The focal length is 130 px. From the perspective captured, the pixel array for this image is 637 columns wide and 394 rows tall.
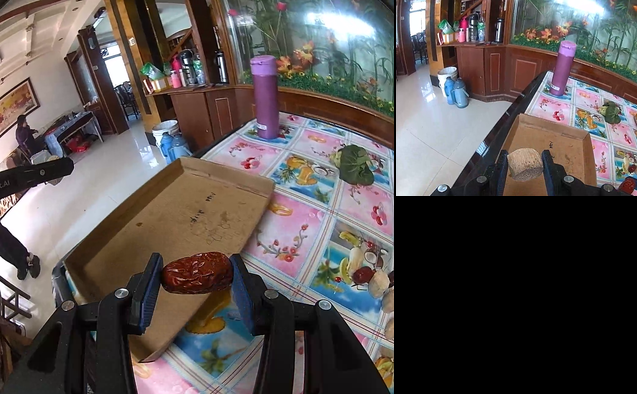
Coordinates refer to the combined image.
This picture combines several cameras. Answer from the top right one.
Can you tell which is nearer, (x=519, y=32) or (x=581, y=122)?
(x=581, y=122)

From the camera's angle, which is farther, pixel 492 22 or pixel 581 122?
pixel 492 22

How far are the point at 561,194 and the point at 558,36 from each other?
1.393 meters

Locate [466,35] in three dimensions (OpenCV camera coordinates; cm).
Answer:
(-63.2, -81.1, 147.3)

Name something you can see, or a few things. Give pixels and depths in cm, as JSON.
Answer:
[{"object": "date", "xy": [627, 185], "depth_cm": 11.9}, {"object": "shallow cardboard tray", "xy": [569, 144], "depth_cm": 31.8}, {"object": "purple flask", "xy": [562, 68], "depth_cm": 46.8}]

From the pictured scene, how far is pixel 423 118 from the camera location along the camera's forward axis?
137.6 centimetres

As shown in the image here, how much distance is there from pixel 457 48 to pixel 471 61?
26.5 cm

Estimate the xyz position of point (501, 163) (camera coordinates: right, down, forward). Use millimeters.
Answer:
(-12, 49, 91)

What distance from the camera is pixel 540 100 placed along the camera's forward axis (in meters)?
0.482

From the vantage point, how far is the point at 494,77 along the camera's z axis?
61.86 inches

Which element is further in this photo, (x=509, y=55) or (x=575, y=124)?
(x=509, y=55)

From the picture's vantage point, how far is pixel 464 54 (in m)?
1.439

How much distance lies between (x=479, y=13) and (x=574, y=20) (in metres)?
1.153

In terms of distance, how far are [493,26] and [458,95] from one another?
2.978 ft

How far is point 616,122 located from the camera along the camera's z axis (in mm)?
410

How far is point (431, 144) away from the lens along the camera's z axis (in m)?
1.080

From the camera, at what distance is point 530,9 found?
1171 mm

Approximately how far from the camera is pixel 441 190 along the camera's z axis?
5.7cm
